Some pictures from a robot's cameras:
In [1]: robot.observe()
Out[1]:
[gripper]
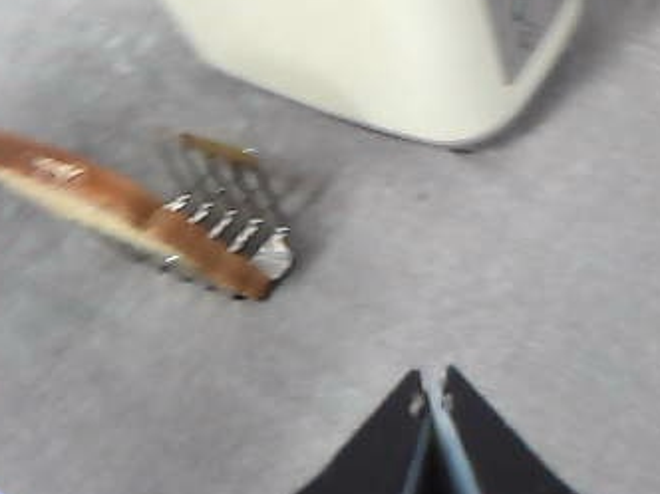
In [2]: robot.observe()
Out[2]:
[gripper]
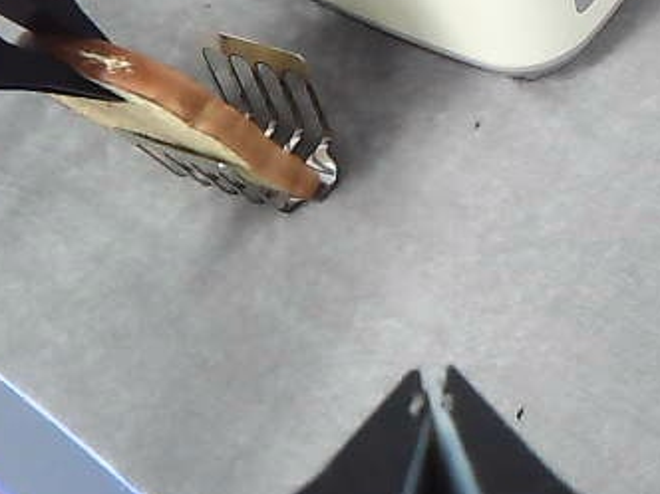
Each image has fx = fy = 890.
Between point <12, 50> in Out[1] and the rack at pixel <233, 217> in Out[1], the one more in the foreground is the rack at pixel <233, 217> in Out[1].
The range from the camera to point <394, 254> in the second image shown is 46.6 cm.
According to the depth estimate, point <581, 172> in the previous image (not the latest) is 48.6 cm from the camera.
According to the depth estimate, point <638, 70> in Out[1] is 50.8 cm from the camera.
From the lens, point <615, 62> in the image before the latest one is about 51.5 cm away.
